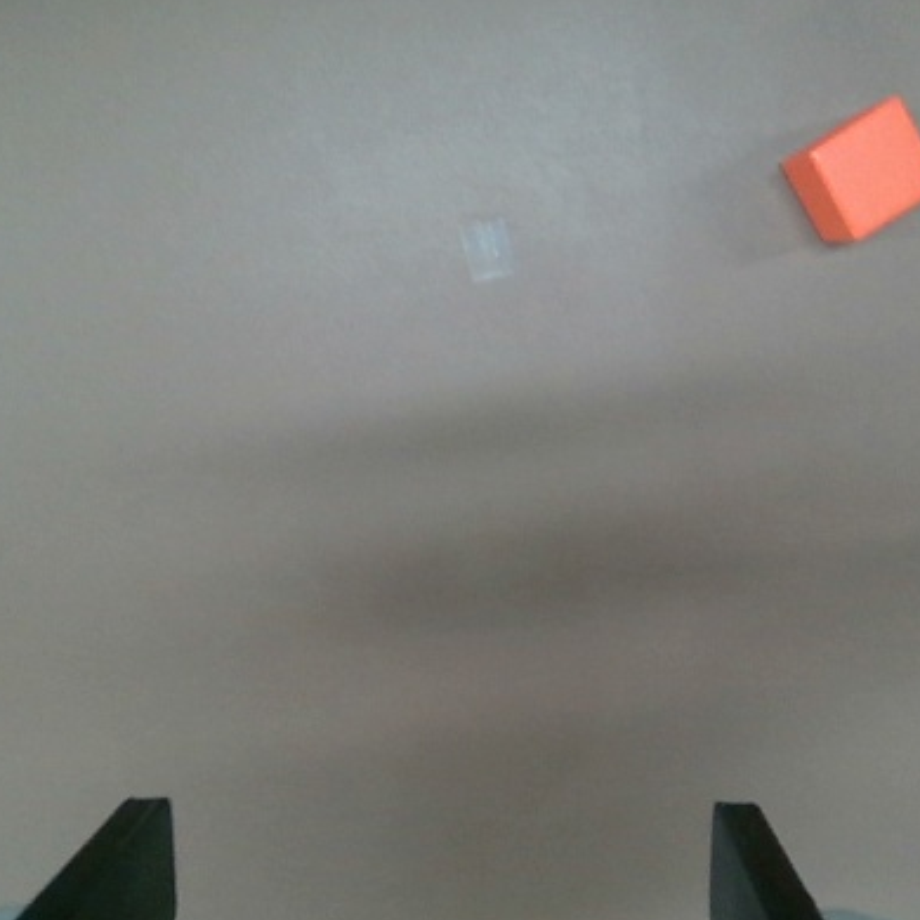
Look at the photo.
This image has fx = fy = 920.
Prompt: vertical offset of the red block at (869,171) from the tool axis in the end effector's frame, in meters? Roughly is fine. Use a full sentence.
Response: In the tool frame, the vertical correction needed to align with the red block at (869,171) is 0.18 m up.

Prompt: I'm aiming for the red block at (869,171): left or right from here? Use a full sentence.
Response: With respect to the fingers, the red block at (869,171) is located on the right.

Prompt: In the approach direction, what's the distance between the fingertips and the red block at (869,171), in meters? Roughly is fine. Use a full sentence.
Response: Counting only the direction the gripper points, the red block at (869,171) is ahead of the jaw tips by 0.29 m.

